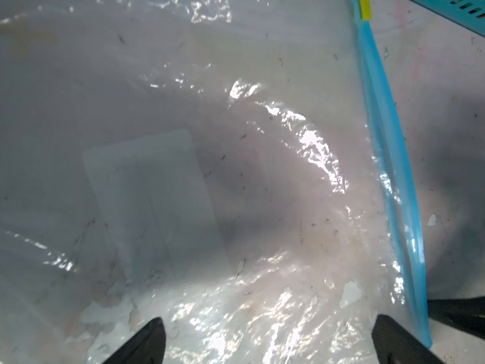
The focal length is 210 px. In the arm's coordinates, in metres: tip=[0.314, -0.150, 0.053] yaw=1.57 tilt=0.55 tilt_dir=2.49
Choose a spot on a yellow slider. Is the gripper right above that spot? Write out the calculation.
Yellow slider: at (365, 7)
Where the gripper would land: (242, 286)
Gap right in the image ≈ 0.091 m
Gap up in the image ≈ 0.178 m
Image right, in the arm's axes = (cos(yaw), sin(yaw)) = (cos(1.57), sin(1.57)) = (0.001, 1.000)
Image up, in the arm's axes = (-sin(yaw), cos(yaw)) = (-1.000, 0.001)
Move = gap right × image right + gap up × image up = 0.091 × (0.001, 1.000) + 0.178 × (-1.000, 0.001) = (-0.178, 0.091) m
Goal = tip + move = (0.314, -0.150) + (-0.178, 0.091) = (0.136, -0.059) m
Length of the move = √((-0.178)² + 0.091²) = 0.200 m
Lined up (within 0.02 m)? 0.200 ≥ 0.02, so no
